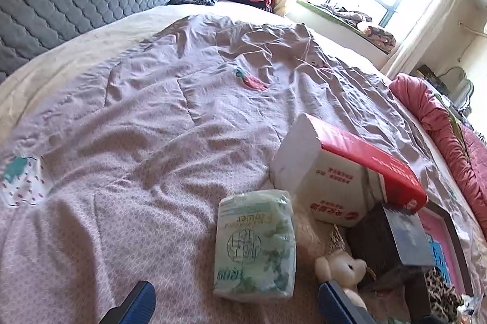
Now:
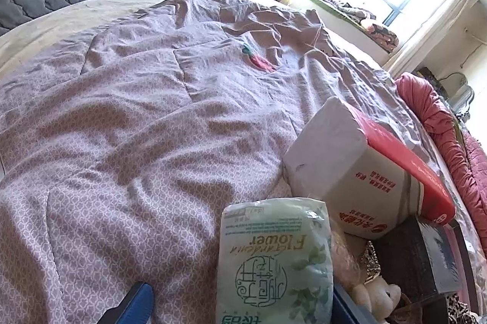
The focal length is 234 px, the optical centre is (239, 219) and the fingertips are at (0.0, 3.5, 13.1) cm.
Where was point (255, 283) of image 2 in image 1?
[240, 247]
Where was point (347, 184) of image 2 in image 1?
[311, 179]
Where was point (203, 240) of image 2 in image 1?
[205, 223]
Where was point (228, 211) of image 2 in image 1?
[222, 202]
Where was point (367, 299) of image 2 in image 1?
[327, 269]
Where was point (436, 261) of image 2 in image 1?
[402, 239]
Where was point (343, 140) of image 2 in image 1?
[306, 146]
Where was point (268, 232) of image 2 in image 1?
[248, 213]
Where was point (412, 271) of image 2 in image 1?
[381, 250]
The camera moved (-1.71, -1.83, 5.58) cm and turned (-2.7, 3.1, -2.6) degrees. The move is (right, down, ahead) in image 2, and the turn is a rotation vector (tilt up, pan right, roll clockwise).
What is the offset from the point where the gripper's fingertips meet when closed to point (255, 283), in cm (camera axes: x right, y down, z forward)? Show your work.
In image 1: (240, 247)
Lens distortion: small
Corrected for the turn = (240, 247) rotated by (2.7, -3.1, 2.6) degrees = (226, 236)
Disparity in y = 236 − 283 = -47 px
Pixels from centre = 236 − 219 = 17 px
Depth = (focal length × move down − pixels from centre × move ahead) ÷ disparity = (234 × (-1.83) − 17 × 5.58) ÷ (-47) = (-428.22 − 94.86) ÷ (-47) = -523.08 ÷ (-47) = 11.1 cm
Right of the camera = (x − centre x) × depth ÷ focal length = (255 − 239) × 11.1 ÷ 234 = 0.8 cm
Down from the camera = (y − centre y) × depth ÷ focal length = (283 − 219) × 11.1 ÷ 234 = 3.0 cm
Offset = (right, down, depth) − fingertips = (0.8, 3.0, 11.1) − (0.0, 3.5, 13.1) = (0.8, -0.5, -2.0) cm
If I closed now, would that point be between the fingertips? yes
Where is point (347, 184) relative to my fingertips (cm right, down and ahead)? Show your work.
In image 1: (311, 179)
Lens distortion: too large to triangulate
Estimated depth ≈ 14.3 cm
Right of the camera ≈ 7.2 cm
Down from the camera ≈ -2.4 cm
Offset = (right, down, depth) − fingertips = (7.2, -2.4, 14.3) − (0.0, 3.5, 13.1) = (7.2, -5.9, 1.2) cm
If I closed now, would that point be between the fingertips? no
